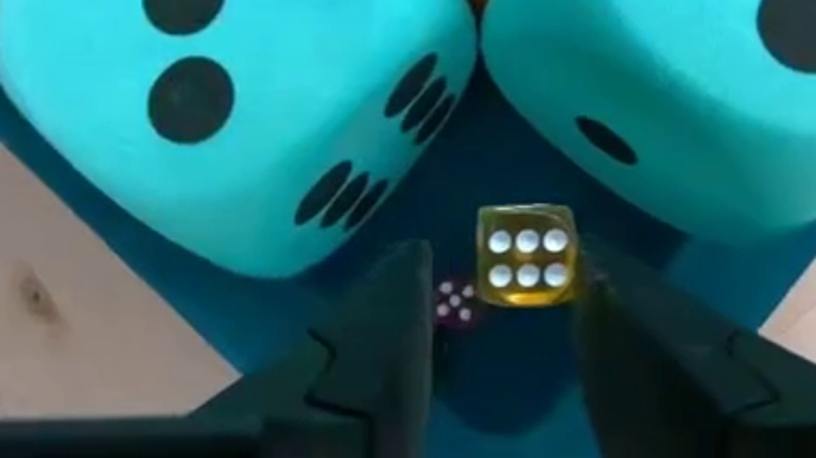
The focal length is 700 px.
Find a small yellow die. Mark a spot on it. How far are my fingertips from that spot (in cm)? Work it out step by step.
Where the fingertips would meet: pixel (515, 276), depth ≈ 10.9 cm
Small yellow die: pixel (530, 253), depth ≈ 10.5 cm
Ahead = object depth - fingertip depth = 10.5 - 10.9 = -0.4 cm
Right of the fingertips ≈ 0.2 cm
Down from the fingertips ≈ -0.4 cm
Straight-line distance = √(ahead² + right² + down²) = √((-0.4)² + 0.2² + (-0.4)²) = 0.6 cm
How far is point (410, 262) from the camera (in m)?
0.096
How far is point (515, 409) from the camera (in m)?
0.190
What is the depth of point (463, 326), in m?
0.193
